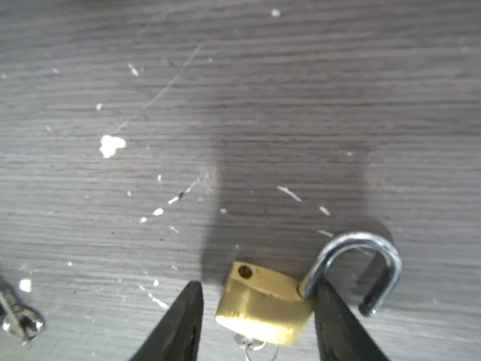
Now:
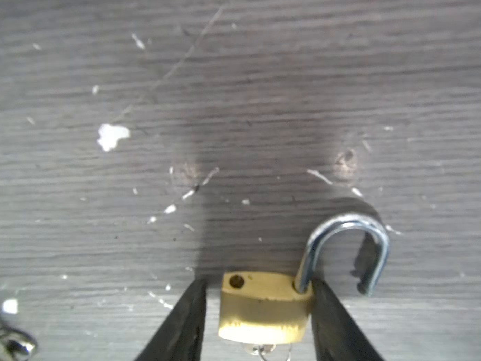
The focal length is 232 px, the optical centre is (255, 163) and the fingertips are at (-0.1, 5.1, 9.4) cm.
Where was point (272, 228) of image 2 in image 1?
[248, 237]
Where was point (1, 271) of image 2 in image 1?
[20, 253]
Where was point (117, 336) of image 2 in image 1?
[112, 324]
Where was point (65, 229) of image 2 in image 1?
[71, 222]
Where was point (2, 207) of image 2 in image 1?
[23, 198]
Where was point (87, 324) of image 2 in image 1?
[87, 309]
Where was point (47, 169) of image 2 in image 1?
[59, 169]
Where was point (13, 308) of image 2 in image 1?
[27, 287]
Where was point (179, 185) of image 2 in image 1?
[165, 191]
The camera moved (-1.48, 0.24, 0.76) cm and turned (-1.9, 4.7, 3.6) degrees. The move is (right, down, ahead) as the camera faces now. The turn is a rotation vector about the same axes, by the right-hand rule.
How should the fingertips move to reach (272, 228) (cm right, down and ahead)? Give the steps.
Match in image 1: (248, 237)
Lens distortion: small
Without the rotation = (248, 237) rotated by (1.9, -4.7, -3.6) degrees = (233, 230)
Disparity in x = 233 - 272 = -39 px
Pixels from centre = 233 - 255 = -22 px
Depth = (focal length · move right - pixels from centre · move ahead) / disparity = (232 · (-1.48) - (-22) · 0.76) / (-39) = (-343.36 - (-16.72)) / (-39) = -326.64 / (-39) = 8.4 cm
Right of the camera = (x - centre x) · depth / focal length = (272 - 255) · 8.4 / 232 = 0.6 cm
Down from the camera = (y - centre y) · depth / focal length = (228 - 163) · 8.4 / 232 = 2.4 cm
Offset = (right, down, depth) - fingertips = (0.6, 2.4, 8.4) - (-0.1, 5.1, 9.4) = (0.7, -2.7, -1.0) cm
Between the fingers? no
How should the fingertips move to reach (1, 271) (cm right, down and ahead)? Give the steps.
Match in image 1: (20, 253)
Lens distortion: small, but non-square pixels can throw off triangulation
Depth by eye ≈ 9.7 cm
Right of the camera ≈ -10.6 cm
Down from the camera ≈ 4.2 cm
Offset = (right, down, depth) - fingertips = (-10.6, 4.2, 9.7) - (-0.1, 5.1, 9.4) = (-10.5, -0.9, 0.3) cm
Between the fingers? no
